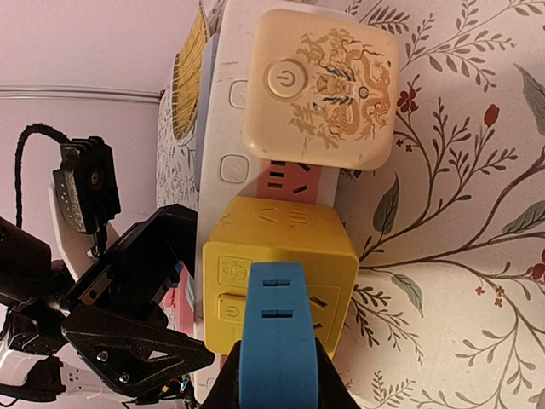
- Give an estimate of the distance between the surface at (458, 135) and the surface at (290, 112).
- 8.2 cm.
- If you measured straight from the surface at (375, 398) to the surface at (281, 191) with a ruler, what would you get?
- 14.3 cm.
- Depth of the pink outlet panel from the viewer?
- 15.9 cm.
